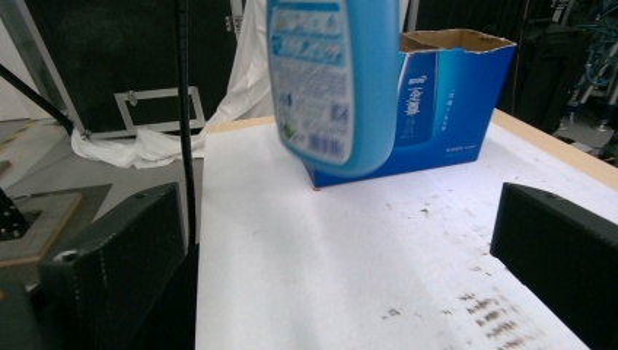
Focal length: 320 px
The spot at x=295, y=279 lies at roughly 30.0 centimeters from the camera.
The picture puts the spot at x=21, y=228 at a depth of 131.7 centimeters.
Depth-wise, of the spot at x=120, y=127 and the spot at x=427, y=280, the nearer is the spot at x=427, y=280.
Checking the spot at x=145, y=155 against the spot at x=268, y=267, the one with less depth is the spot at x=268, y=267.
